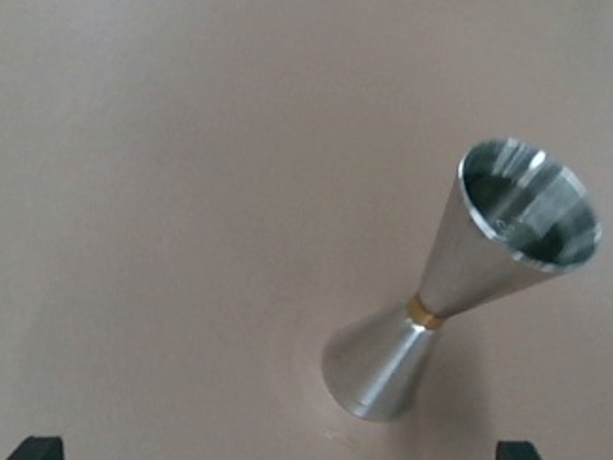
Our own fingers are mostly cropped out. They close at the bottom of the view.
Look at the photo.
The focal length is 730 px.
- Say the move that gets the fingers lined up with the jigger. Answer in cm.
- That's 5.2 cm right and 2.4 cm up.
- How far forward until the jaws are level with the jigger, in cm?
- 6.4 cm in the pointing direction.
